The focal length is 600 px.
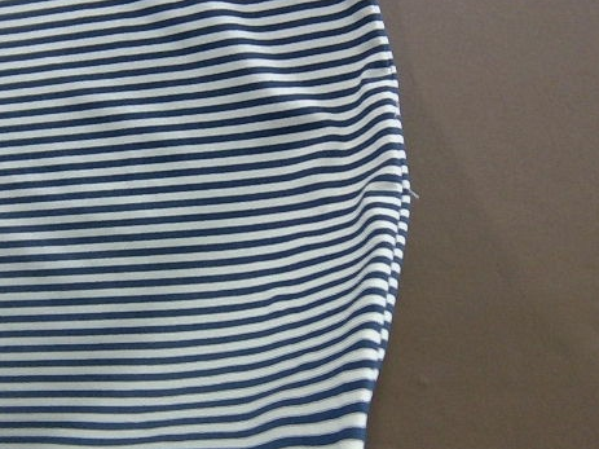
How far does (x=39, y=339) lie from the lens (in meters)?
0.245

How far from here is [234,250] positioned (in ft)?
0.794

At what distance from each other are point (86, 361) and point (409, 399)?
13.0cm

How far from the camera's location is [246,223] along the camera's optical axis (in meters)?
0.242

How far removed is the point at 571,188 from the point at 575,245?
22 millimetres

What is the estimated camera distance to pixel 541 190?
0.763 ft

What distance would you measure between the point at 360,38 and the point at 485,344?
0.130 metres

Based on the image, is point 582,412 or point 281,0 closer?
point 582,412

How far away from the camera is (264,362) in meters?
0.227

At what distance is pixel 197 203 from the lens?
0.802 feet

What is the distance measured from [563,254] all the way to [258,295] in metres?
0.118

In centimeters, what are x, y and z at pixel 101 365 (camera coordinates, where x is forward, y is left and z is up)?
(24.1, 8.0, -5.7)

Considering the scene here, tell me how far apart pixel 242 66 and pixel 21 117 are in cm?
10.1

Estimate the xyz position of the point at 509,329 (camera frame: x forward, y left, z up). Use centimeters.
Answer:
(23.0, -7.9, -4.0)

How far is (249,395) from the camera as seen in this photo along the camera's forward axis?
224mm

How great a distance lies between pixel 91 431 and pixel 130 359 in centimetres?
3.2

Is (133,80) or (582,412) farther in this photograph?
(133,80)

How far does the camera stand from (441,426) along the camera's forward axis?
230mm

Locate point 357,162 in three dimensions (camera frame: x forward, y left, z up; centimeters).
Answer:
(23.8, -2.3, 2.5)

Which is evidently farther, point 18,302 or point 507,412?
point 18,302

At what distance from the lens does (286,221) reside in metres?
0.241
